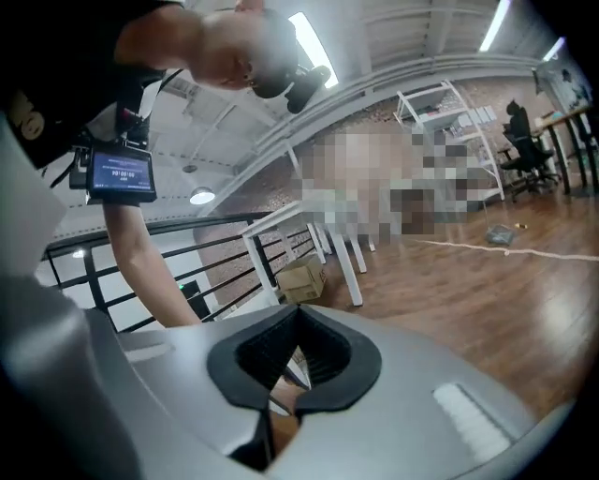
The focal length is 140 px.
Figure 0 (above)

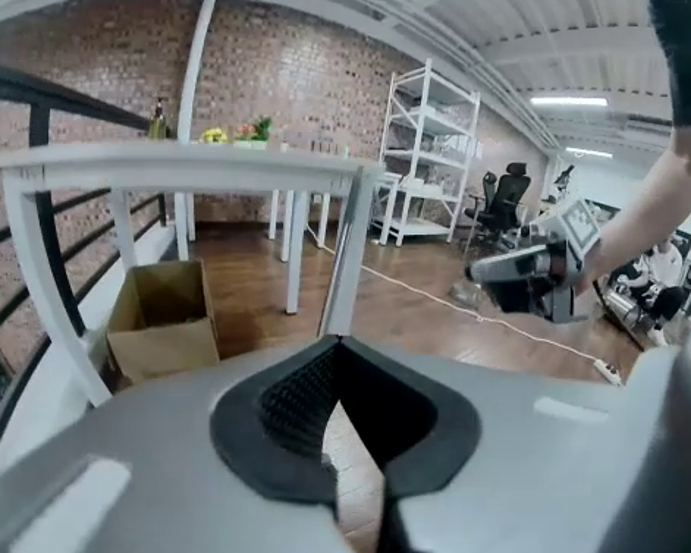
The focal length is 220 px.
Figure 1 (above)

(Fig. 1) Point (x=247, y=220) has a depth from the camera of 2.09 meters.
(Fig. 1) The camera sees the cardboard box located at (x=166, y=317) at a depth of 0.85 meters.
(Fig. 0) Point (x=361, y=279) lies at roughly 1.14 meters from the camera.
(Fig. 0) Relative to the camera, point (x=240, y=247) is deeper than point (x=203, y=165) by 1.34 meters.
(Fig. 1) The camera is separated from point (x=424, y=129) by 2.31 meters.
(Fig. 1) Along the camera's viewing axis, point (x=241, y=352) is 0.86 meters out.
